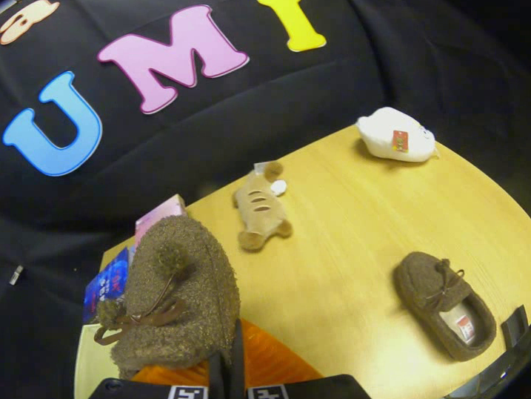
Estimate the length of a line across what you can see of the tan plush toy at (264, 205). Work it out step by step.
True size: about 10.1 cm
Endpoints: (237, 210), (281, 203)
Apparent size = sqrt((281 - 237)^2 + (210 - 203)^2) = 45 px
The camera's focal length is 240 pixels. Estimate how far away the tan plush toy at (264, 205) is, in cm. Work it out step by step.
Depth = focal length * true size / apparent size = 240 * 10.1 / 45 = 53.9 cm
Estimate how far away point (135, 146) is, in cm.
66.1
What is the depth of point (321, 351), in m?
0.307
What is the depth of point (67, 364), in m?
0.639
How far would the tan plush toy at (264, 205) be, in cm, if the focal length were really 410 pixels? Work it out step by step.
Depth = focal length * true size / apparent size = 410 * 10.1 / 45 = 92.0 cm
